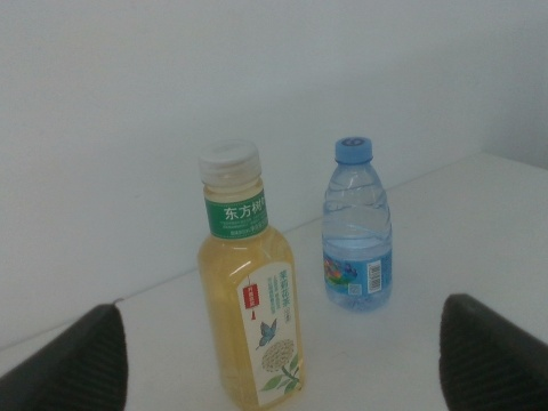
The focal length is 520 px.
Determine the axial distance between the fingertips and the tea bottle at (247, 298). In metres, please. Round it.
The tea bottle at (247, 298) is 0.20m ahead.
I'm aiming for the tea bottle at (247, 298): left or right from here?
Confirmed: left.
